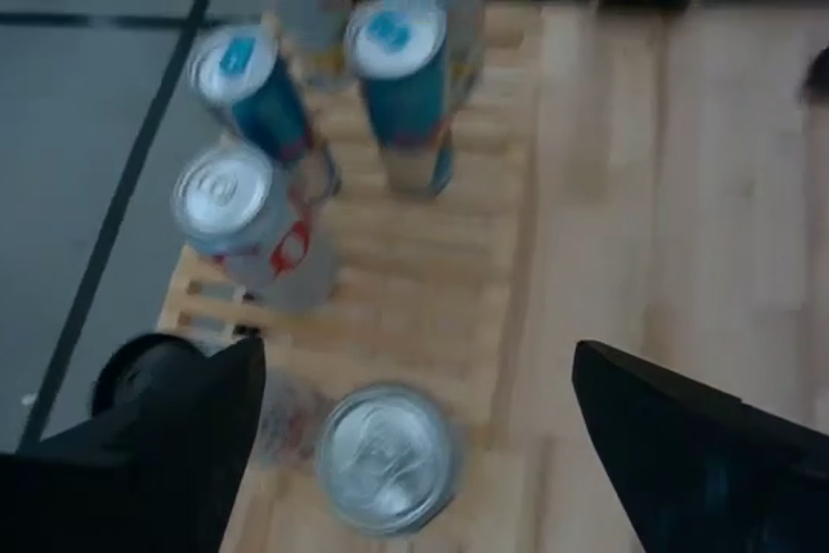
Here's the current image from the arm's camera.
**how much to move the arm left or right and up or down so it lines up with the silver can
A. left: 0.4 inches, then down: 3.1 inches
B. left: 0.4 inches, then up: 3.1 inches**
A

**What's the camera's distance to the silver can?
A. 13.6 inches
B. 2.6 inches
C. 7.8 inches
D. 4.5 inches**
C

